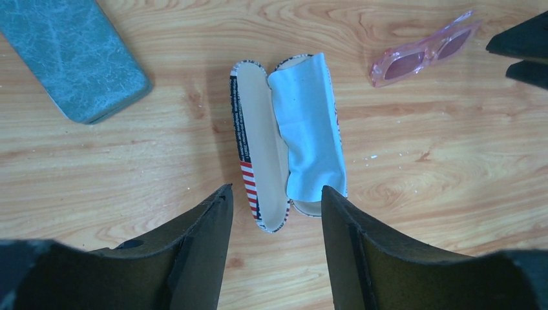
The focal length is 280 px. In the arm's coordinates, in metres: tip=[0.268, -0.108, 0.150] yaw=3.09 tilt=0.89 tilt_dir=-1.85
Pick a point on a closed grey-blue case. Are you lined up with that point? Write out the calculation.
Closed grey-blue case: at (71, 58)
Going straight down, the gripper lands at: (246, 173)
Gap right in the picture ≈ -0.134 m
Gap up in the picture ≈ 0.088 m
Picture right, in the arm's axes = (cos(yaw), sin(yaw)) = (cos(3.09), sin(3.09)) = (-0.999, 0.052)
Picture up, in the arm's axes = (-sin(yaw), cos(yaw)) = (-0.052, -0.999)
Move = gap right × picture right + gap up × picture up = -0.134 × (-0.999, 0.052) + 0.088 × (-0.052, -0.999) = (0.129, -0.095) m
Goal = tip + move = (0.268, -0.108) + (0.129, -0.095) = (0.397, -0.203) m
Distance to move = √(0.129² + (-0.095)²) = 0.160 m
Lined up (within 0.02 m)? 0.160 ≥ 0.02, so no
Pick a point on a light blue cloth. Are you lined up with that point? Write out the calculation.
Light blue cloth: at (311, 129)
Going straight down, the gripper lands at: (246, 173)
Gap right in the picture ≈ 0.066 m
Gap up in the picture ≈ 0.041 m
Picture right, in the arm's axes = (cos(yaw), sin(yaw)) = (cos(3.09), sin(3.09)) = (-0.999, 0.052)
Picture up, in the arm's axes = (-sin(yaw), cos(yaw)) = (-0.052, -0.999)
Move = gap right × picture right + gap up × picture up = 0.066 × (-0.999, 0.052) + 0.041 × (-0.052, -0.999) = (-0.068, -0.038) m
Goal = tip + move = (0.268, -0.108) + (-0.068, -0.038) = (0.200, -0.146) m
Distance to move = √((-0.068)² + (-0.038)²) = 0.078 m
Lined up (within 0.02 m)? 0.078 ≥ 0.02, so no
